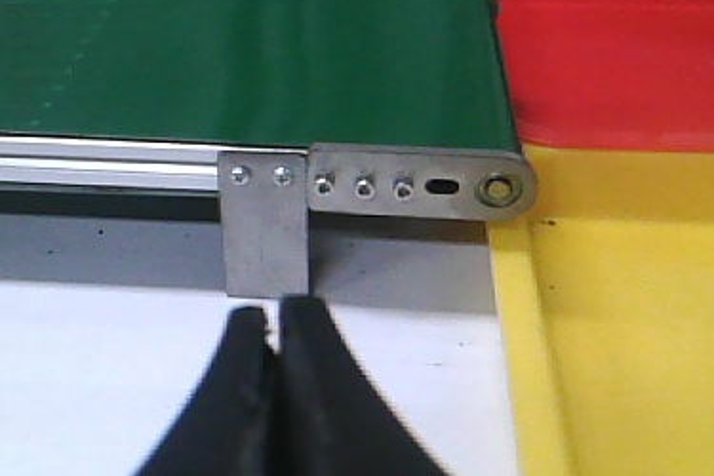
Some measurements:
**Would moving the metal bracket @ (263, 187) a bit to the right, as the camera sees it, bring it sideways closer to the green conveyor belt @ (145, 59)?**
no

**Should the camera pan right to bring the yellow tray @ (690, 297) to the centre of the shot?**
yes

